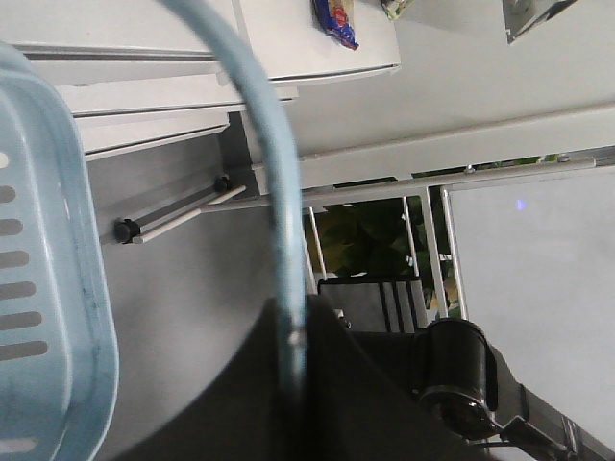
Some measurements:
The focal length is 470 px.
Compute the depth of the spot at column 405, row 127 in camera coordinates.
Approximately 1.48 metres
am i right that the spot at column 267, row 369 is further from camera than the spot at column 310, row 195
Nope
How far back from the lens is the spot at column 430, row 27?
Approximately 1.35 metres
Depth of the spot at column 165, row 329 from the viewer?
Approximately 1.44 metres
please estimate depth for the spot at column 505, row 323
Approximately 1.27 metres
